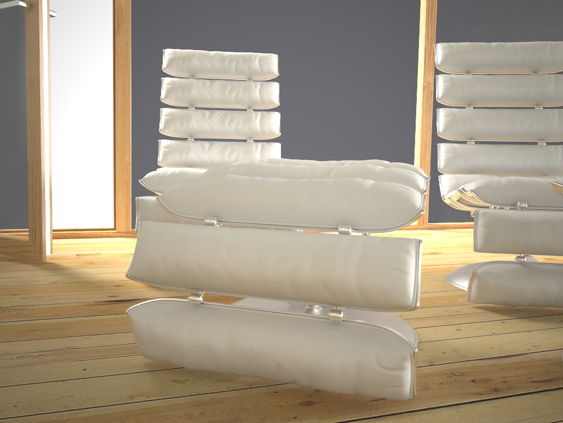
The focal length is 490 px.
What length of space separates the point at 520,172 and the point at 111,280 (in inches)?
64.1

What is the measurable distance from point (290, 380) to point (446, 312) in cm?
71

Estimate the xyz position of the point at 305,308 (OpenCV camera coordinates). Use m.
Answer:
(0.06, 0.26, 1.15)

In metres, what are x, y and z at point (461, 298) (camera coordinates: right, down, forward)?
(0.58, 0.33, 1.58)

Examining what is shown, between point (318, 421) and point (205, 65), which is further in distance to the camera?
point (205, 65)

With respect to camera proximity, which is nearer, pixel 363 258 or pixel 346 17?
pixel 363 258

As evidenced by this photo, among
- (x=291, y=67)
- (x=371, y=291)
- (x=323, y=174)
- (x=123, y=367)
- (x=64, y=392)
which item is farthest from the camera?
(x=291, y=67)

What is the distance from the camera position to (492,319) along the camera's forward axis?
1364 mm

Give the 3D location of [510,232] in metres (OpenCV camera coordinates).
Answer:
(0.64, 0.10, 1.37)

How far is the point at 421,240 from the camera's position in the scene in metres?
0.84

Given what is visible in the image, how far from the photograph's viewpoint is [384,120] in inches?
122

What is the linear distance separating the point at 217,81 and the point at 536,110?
1.41 meters

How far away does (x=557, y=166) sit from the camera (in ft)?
6.30

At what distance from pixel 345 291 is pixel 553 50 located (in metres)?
1.79

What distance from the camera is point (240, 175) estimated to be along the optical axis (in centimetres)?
118

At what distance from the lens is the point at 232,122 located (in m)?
2.28

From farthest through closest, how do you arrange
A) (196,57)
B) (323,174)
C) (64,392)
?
(196,57), (323,174), (64,392)

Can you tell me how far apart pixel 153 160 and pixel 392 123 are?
4.95ft

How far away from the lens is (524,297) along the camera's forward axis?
1402 millimetres

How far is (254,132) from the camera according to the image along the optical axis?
2311mm

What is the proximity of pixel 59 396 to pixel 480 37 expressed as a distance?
3.28 metres

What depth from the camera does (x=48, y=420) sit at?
80cm

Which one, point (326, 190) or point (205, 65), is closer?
point (326, 190)
